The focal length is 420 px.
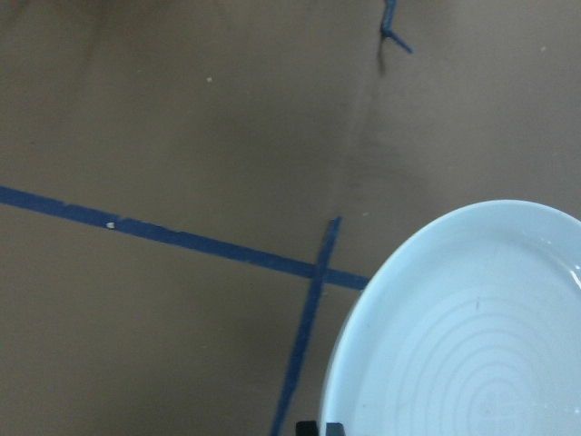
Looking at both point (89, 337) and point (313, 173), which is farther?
point (313, 173)

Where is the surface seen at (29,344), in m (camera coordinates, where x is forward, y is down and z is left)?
(0.246, 0.073, 0.153)

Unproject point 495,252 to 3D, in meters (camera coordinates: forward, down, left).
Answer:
(0.190, 0.014, -0.092)

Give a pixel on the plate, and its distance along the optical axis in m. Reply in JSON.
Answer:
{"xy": [472, 337], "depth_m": 0.191}

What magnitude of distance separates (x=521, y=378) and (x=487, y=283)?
5.0 cm

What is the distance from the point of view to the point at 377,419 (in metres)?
0.175

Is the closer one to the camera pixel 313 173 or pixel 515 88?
pixel 313 173

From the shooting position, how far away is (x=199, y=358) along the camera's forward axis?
0.264 metres

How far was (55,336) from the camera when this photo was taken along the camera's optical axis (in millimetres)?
249

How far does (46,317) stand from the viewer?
0.248 metres

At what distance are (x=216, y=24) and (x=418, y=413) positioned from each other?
0.257 metres

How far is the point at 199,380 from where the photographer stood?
0.863ft

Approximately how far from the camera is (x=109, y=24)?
26.6 cm

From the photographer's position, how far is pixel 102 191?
259mm

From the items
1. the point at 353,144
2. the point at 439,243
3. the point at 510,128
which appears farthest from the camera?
the point at 510,128

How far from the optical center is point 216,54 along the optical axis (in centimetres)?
27.9

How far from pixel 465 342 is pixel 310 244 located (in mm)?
121

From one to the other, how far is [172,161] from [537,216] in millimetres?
205
